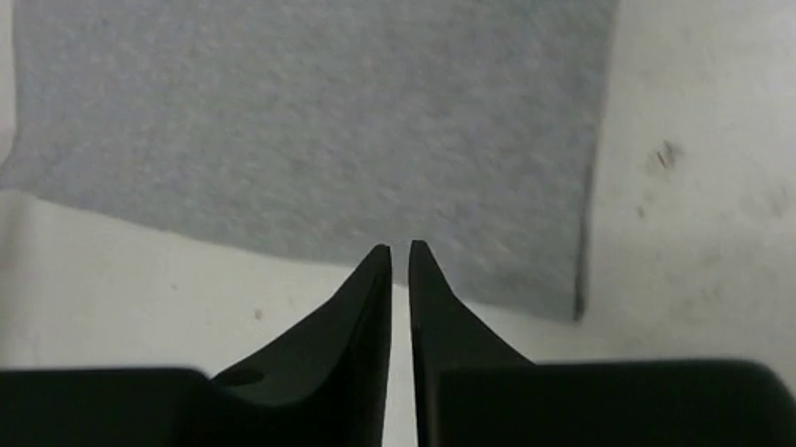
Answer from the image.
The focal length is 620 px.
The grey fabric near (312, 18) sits 0.154 m from the gripper's fingertips.
